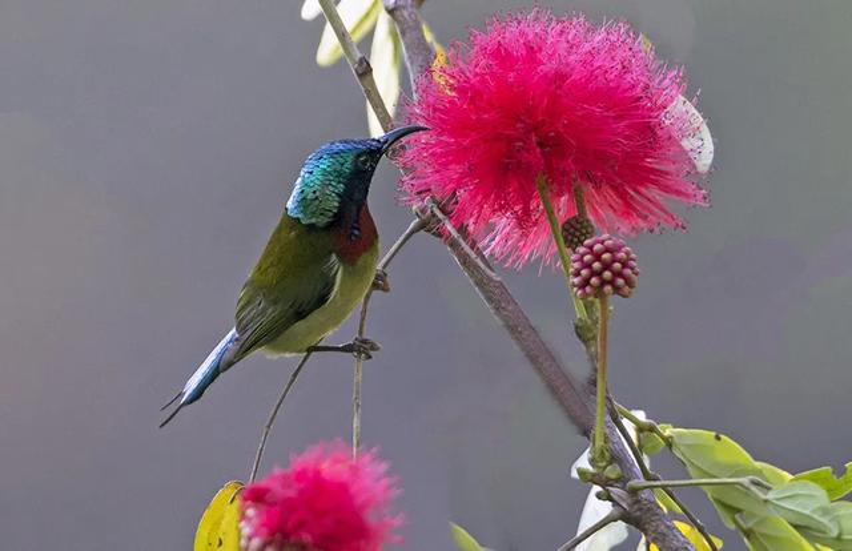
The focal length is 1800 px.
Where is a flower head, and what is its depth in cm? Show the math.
Position in the image: (551, 132)
Opposite edges: (410, 143), (695, 129)
Size in the image = sqrt((695 - 410)**2 + (143 - 129)**2) = 285 px
Physical size ~ 6.6 cm
Distance from the camera = focal length * physical size / size in the image = 1800 * 6.6 / 285 = 41.7 cm
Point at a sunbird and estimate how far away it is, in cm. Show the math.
Position in the image: (306, 264)
Opposite edges: (160, 426), (397, 128)
Size in the image = sqrt((397 - 160)**2 + (426 - 128)**2) = 381 px
Physical size ~ 9.8 cm
Distance from the camera = focal length * physical size / size in the image = 1800 * 9.8 / 381 = 46.3 cm
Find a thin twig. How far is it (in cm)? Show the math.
Position in the image: (362, 330)
Opposite edges: (354, 453), (416, 218)
Size in the image = sqrt((416 - 354)**2 + (453 - 218)**2) = 243 px
Physical size ~ 5.6 cm
Distance from the camera = focal length * physical size / size in the image = 1800 * 5.6 / 243 = 41.5 cm
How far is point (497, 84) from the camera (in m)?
0.41
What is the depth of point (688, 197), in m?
0.43
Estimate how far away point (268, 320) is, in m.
0.45
